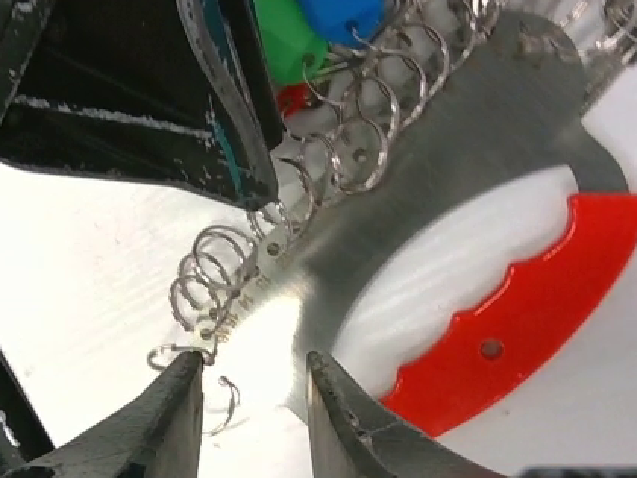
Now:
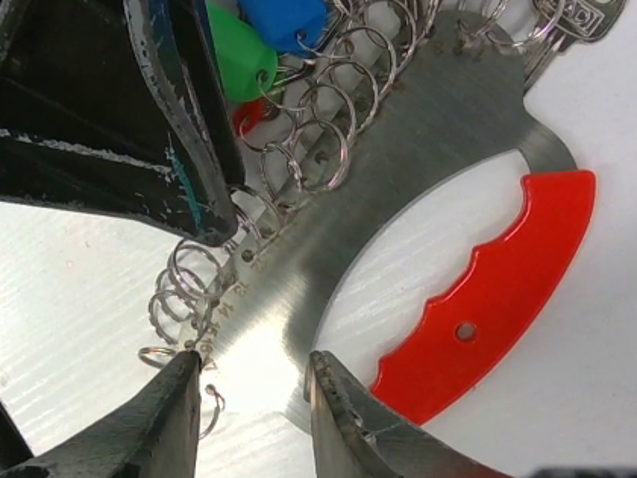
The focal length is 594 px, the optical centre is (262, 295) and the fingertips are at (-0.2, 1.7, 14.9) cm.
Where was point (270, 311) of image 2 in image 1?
[291, 308]
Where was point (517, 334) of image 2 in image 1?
[546, 356]
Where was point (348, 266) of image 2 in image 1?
[376, 270]
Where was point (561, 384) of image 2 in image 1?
[591, 412]
